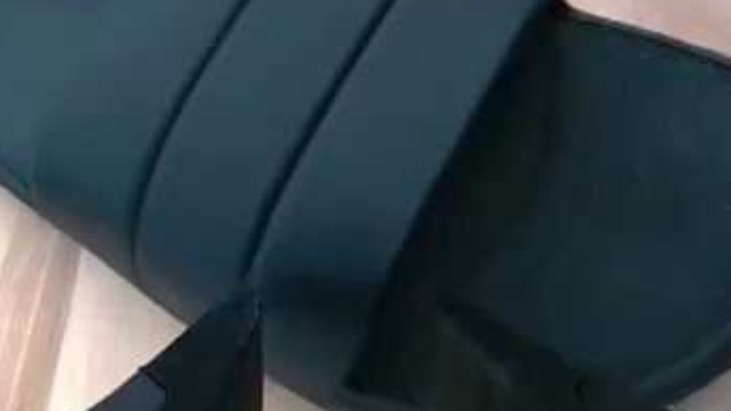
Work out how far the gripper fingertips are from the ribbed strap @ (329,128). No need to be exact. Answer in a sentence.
Measured at the fingertips, my distance to the ribbed strap @ (329,128) is 0.03 m.
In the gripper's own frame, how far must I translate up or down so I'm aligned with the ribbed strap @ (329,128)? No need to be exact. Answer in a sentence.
For the arm to point straight at the ribbed strap @ (329,128), its up/down shift in the end effector's frame is 0.03 m up.
